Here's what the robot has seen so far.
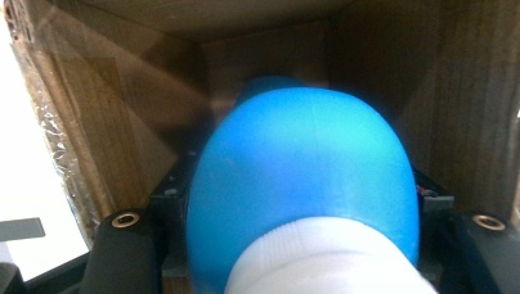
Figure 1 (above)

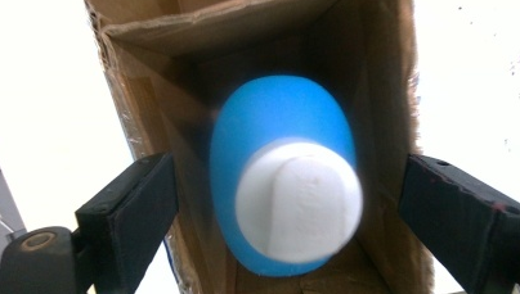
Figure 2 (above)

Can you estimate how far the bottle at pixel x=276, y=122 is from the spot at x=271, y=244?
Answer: 1.4 inches.
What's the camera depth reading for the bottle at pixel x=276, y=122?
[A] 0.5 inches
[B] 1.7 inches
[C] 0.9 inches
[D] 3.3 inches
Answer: D
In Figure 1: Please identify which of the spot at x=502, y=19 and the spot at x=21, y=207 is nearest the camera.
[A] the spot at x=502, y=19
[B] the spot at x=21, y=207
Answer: A
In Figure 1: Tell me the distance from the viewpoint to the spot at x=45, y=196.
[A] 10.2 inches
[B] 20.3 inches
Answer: A
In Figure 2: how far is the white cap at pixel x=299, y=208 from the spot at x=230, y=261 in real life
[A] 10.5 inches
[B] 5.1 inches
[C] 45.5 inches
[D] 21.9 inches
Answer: B
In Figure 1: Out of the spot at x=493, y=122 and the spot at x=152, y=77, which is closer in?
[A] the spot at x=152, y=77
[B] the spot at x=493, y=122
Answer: B
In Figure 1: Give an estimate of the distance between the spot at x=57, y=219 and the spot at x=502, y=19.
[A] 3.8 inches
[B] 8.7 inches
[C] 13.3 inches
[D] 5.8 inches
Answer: C
